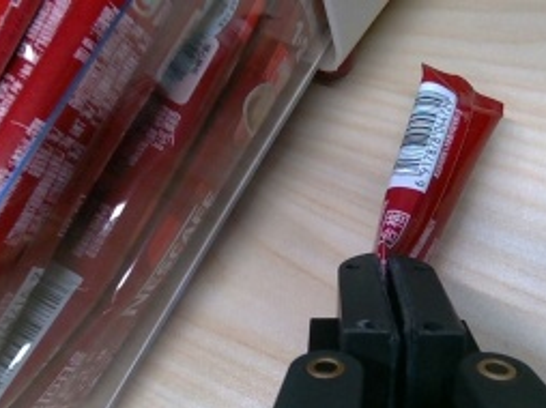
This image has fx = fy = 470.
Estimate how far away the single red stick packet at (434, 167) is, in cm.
11.3
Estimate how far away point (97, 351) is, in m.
0.114
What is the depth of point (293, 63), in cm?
12.6
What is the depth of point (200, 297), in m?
0.140
